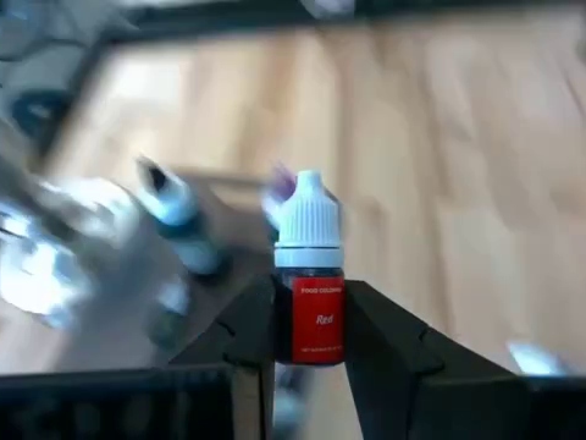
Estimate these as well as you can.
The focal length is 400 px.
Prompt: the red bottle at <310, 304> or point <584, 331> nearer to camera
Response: red bottle at <310, 304>

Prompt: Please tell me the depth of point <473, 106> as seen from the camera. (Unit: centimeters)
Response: 43.1

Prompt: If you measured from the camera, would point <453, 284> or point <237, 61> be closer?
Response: point <453, 284>

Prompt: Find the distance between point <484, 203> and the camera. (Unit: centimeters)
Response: 35.7

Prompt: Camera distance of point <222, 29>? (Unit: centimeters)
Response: 56.2

